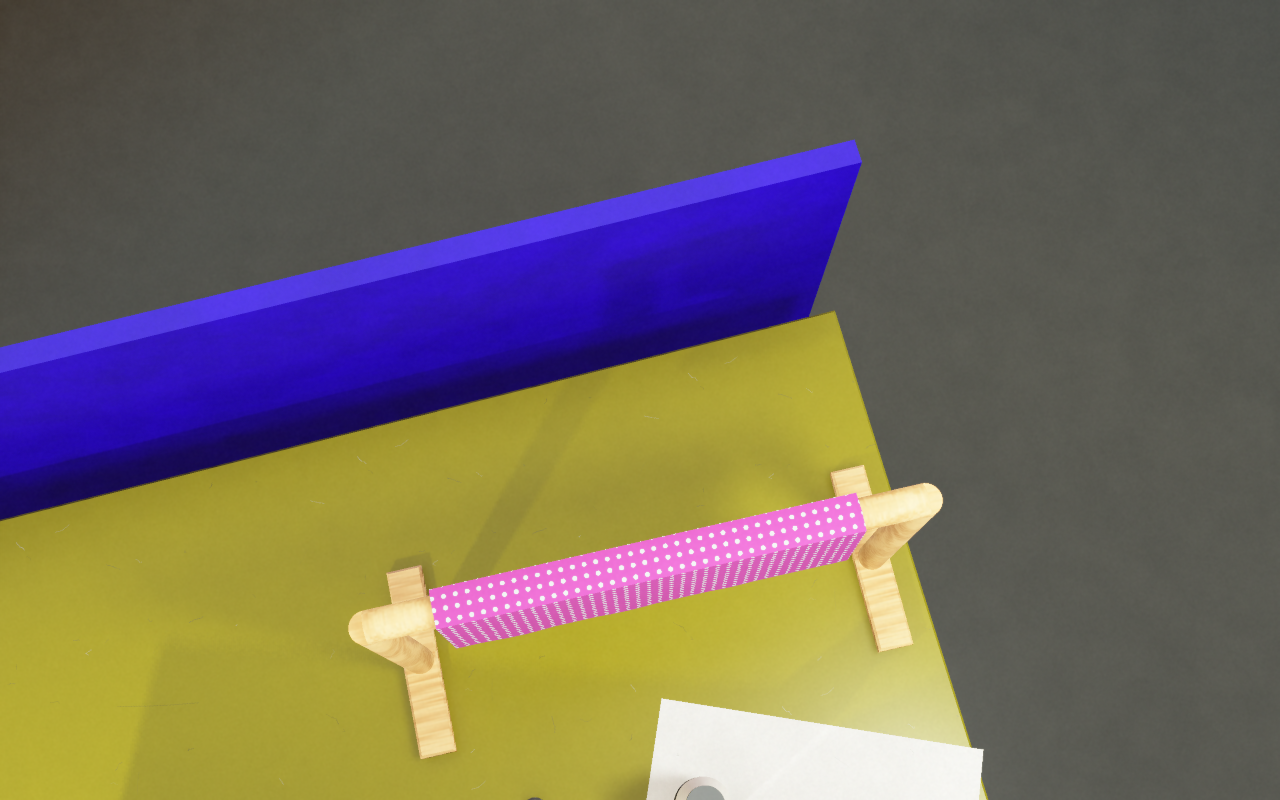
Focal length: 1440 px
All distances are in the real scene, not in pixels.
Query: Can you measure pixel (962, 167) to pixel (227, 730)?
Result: about 1.47 m
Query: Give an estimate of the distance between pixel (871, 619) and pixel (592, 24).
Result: about 1.36 m
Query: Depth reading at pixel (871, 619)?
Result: about 1.23 m
